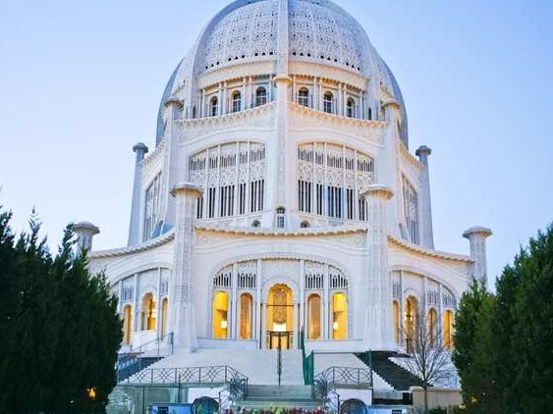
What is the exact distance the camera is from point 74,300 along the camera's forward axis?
64.1 ft

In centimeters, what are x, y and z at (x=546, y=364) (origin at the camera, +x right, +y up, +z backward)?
(594, -346, -1545)

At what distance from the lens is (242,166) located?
50.0 meters

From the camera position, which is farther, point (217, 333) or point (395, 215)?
point (395, 215)

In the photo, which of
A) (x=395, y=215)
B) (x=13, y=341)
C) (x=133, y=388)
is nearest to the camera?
(x=13, y=341)

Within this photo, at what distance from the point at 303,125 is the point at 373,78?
901 cm

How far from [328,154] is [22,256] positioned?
36064mm

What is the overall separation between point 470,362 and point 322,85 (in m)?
36.4

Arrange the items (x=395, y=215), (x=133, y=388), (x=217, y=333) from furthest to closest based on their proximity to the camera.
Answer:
(x=395, y=215)
(x=217, y=333)
(x=133, y=388)

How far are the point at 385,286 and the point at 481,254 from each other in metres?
9.97

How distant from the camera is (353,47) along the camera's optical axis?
56.9 meters

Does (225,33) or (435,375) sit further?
(225,33)

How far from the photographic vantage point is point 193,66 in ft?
183

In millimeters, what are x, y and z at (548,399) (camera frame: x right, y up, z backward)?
(5891, -4178, -15215)

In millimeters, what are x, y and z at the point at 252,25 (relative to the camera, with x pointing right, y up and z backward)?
(-1881, 14536, -56573)

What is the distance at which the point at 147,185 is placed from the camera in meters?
56.2

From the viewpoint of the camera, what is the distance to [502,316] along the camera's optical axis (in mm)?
17724

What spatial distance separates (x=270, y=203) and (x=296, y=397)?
2271 centimetres

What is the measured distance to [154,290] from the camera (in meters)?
42.9

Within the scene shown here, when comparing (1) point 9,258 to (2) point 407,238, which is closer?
(1) point 9,258

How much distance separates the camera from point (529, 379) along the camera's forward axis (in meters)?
15.9

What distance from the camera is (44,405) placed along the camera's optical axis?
57.8 ft

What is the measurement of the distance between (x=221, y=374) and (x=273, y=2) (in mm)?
37099
